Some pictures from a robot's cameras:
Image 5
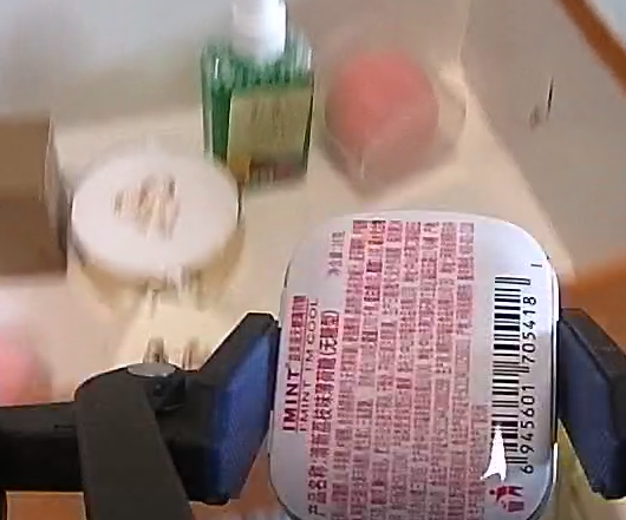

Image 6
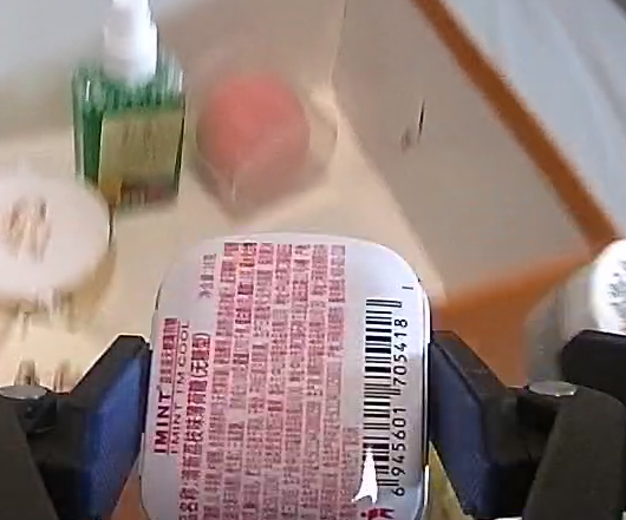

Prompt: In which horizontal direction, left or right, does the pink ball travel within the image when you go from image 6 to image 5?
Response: right

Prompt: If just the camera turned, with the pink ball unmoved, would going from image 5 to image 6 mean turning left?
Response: no

